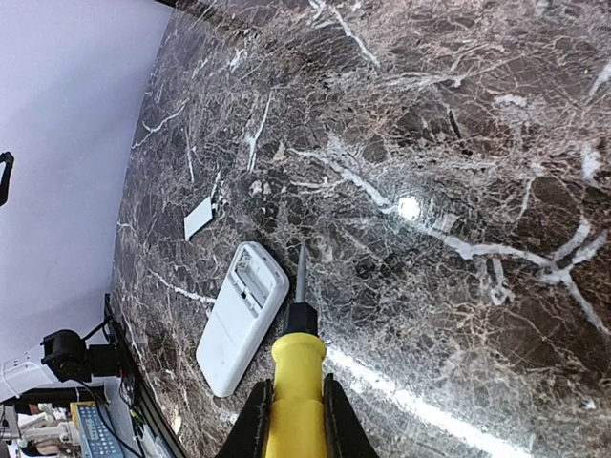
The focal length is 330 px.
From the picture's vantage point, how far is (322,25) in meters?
0.220

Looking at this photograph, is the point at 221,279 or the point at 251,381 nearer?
the point at 251,381

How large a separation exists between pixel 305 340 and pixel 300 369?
0.039 feet

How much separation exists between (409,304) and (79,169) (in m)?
0.702

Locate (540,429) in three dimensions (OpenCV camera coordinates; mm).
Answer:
(106, 87, 95)

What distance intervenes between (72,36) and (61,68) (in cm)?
7.4

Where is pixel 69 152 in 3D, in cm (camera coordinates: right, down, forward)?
(-48.3, -16.5, 56.7)

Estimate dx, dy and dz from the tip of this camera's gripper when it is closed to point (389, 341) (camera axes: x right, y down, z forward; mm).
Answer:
(48, 6, 66)

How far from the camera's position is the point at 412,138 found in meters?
0.161

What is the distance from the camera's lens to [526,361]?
10.8 cm

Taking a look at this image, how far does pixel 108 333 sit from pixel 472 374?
697mm

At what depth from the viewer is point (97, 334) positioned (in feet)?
2.232

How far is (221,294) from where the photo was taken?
249 millimetres

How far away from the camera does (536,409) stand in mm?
99

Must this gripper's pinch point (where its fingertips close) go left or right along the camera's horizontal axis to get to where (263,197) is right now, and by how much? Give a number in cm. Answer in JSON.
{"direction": "left", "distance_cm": 2.5}

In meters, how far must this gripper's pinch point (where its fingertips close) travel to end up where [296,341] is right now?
0.018

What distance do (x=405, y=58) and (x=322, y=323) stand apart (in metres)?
0.167

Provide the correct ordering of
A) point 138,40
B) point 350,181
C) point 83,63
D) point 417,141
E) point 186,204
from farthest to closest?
point 138,40
point 83,63
point 186,204
point 350,181
point 417,141

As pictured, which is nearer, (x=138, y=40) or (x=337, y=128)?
(x=337, y=128)

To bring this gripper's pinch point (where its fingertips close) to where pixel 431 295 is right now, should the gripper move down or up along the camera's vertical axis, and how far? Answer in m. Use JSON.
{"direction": "up", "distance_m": 0.020}

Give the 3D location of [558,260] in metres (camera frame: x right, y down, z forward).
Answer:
(0.107, 0.013, 0.103)

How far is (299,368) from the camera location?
95 millimetres

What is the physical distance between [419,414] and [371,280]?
0.077 meters

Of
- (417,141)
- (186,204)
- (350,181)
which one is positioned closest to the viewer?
(417,141)

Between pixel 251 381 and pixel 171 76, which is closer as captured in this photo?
pixel 251 381

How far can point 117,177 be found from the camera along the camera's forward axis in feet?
2.132

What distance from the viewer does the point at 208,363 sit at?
0.256m
